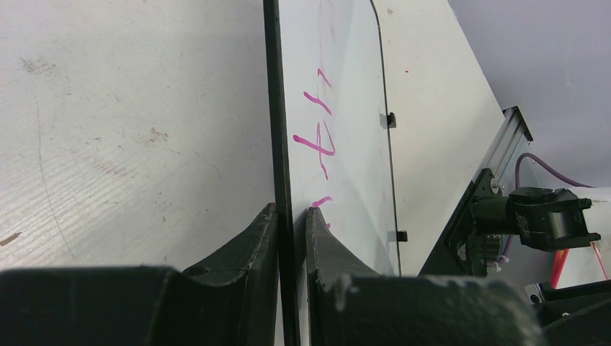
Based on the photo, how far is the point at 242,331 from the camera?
6.2 cm

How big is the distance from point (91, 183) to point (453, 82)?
0.569 metres

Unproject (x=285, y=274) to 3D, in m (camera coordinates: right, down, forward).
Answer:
(-0.007, 0.040, 0.128)

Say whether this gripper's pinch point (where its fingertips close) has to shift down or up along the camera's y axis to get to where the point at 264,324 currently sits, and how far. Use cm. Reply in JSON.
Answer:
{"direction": "down", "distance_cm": 2.6}

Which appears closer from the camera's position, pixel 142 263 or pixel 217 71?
pixel 142 263

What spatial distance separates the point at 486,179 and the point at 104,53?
0.598 m

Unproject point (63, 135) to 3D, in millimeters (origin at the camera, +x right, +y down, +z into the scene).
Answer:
(-186, -32, 238)

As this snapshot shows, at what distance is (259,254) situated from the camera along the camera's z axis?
8.8cm

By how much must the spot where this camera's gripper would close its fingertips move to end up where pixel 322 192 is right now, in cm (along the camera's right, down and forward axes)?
(1.5, -0.8, 2.3)

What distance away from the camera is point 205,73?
30.6 cm

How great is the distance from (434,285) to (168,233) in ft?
0.900

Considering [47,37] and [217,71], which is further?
[217,71]

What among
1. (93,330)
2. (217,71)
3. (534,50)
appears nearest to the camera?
(93,330)

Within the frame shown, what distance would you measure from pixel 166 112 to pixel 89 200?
0.317 ft

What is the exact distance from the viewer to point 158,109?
278mm

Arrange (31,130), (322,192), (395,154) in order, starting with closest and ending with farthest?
(322,192) → (31,130) → (395,154)

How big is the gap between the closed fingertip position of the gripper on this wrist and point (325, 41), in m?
0.118

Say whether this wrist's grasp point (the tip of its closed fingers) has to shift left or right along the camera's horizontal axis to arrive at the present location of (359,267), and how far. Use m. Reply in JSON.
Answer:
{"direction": "right", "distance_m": 0.019}

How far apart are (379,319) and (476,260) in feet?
1.903

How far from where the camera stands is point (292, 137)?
14.7 centimetres

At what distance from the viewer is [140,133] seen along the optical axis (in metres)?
0.268

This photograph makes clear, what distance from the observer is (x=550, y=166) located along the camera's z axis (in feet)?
2.355

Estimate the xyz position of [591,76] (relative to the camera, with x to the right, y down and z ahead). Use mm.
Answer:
(527, -183, 564)

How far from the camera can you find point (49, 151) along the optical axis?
0.232m

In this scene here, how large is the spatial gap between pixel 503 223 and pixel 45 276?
0.564 metres

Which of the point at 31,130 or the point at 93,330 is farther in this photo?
the point at 31,130

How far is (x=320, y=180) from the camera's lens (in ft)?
0.564
